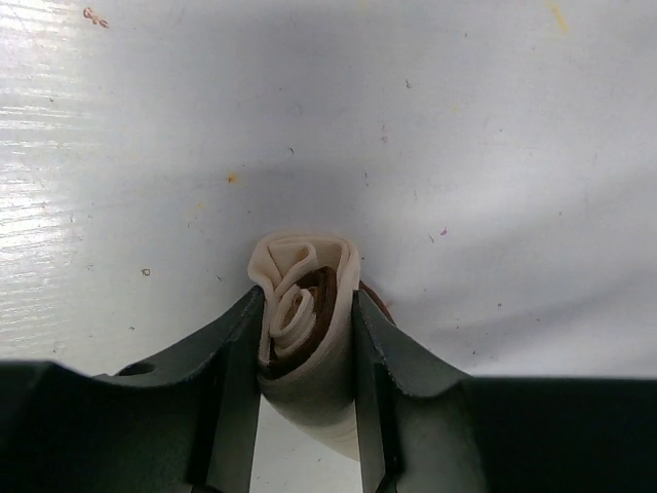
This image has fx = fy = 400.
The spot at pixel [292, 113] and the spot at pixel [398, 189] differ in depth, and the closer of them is the spot at pixel [292, 113].
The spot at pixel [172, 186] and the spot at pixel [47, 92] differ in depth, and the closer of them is the spot at pixel [47, 92].
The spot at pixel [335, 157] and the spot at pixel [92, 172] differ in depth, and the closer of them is the spot at pixel [92, 172].
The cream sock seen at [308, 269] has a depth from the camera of 145 mm.
